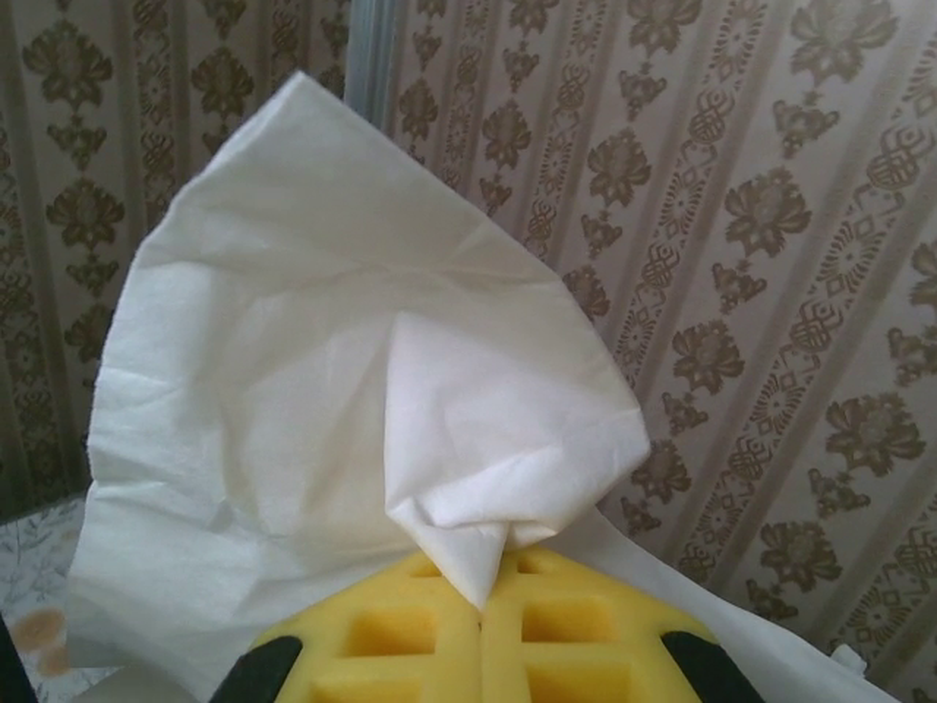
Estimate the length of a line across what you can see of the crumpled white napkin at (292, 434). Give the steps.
Real size ≈ 6.2 cm
Endpoints: (122, 293), (486, 595)
Apparent size = √((486 − 122)² + (595 − 293)²) = 473 px
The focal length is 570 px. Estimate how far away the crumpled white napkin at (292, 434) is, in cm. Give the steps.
Distance from the camera = focal length × real size / apparent size = 570 × 6.2 / 473 = 7.5 cm
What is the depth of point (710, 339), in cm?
52.4
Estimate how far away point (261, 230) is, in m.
0.07
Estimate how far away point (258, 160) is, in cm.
6.7
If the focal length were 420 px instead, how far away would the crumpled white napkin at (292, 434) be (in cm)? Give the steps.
Distance from the camera = focal length × real size / apparent size = 420 × 6.2 / 473 = 5.5 cm
